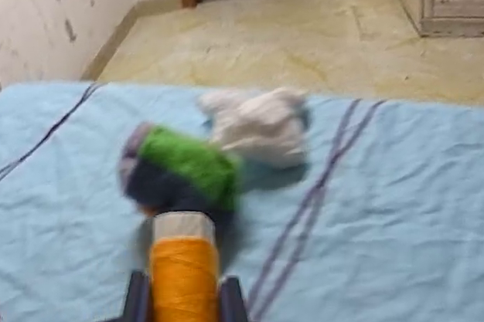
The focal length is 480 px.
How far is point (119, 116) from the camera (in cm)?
33.4
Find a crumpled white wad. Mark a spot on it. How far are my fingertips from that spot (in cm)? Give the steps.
Where the fingertips would meet: at (186, 311), depth ~ 12.9 cm
Crumpled white wad: at (264, 126), depth ~ 24.8 cm
Forward = object depth - fingertip depth = 24.8 - 12.9 = 11.9 cm
Right of the fingertips ~ 4.2 cm
Down from the fingertips ~ -6.5 cm
Distance = sqrt(forward**2 + right**2 + down**2) = sqrt(11.9**2 + 4.2**2 + (-6.5)**2) = 14.2 cm
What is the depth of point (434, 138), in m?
0.243
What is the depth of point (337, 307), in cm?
18.4
